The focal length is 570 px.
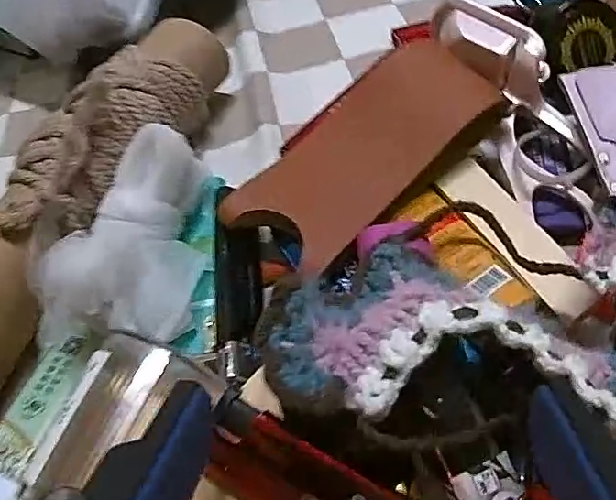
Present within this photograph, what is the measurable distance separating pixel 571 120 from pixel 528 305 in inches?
3.15

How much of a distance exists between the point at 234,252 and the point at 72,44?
0.17m

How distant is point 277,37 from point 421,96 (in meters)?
0.12

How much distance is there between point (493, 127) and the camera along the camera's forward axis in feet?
0.63

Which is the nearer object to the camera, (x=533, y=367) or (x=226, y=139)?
(x=533, y=367)

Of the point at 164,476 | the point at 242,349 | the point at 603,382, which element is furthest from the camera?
the point at 242,349

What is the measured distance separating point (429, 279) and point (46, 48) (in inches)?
10.21

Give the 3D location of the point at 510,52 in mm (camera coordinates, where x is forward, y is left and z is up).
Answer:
(193, -75, 75)

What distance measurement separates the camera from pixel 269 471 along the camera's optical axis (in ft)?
0.41

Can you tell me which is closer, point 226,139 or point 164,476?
point 164,476

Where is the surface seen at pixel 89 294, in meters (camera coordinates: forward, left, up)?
(0.160, 0.066, -0.013)

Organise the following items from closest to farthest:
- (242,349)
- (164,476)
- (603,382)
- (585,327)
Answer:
(164,476) → (603,382) → (585,327) → (242,349)

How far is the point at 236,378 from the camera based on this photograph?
160 millimetres

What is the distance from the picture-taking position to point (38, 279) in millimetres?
160

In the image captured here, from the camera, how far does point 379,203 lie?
0.18 m

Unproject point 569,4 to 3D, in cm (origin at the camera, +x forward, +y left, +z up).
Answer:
(20.5, -10.9, 10.5)

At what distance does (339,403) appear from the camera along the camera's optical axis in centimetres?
12.0

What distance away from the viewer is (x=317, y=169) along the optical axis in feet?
0.63

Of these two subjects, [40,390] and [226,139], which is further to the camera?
[226,139]

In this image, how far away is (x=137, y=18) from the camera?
259 mm

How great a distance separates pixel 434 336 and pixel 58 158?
0.472 ft

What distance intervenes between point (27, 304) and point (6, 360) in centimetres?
2.1

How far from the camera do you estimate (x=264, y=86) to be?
25.9 cm
